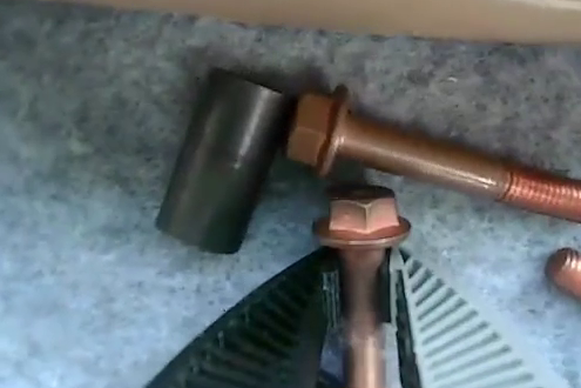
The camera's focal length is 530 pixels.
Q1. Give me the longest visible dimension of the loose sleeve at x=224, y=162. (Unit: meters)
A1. The longest visible dimension of the loose sleeve at x=224, y=162 is 0.033 meters.

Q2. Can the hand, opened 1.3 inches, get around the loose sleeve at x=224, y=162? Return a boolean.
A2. True

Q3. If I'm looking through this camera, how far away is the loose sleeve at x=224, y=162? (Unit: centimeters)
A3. The camera is separated from the loose sleeve at x=224, y=162 by 10.0 centimeters.

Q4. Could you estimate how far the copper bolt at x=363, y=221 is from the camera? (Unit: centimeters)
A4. From the viewpoint of this photo, the copper bolt at x=363, y=221 is 10.0 centimeters away.

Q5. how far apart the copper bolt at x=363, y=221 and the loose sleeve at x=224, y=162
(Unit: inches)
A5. Measured in 3D, the distance from the copper bolt at x=363, y=221 to the loose sleeve at x=224, y=162 is 1.1 inches.

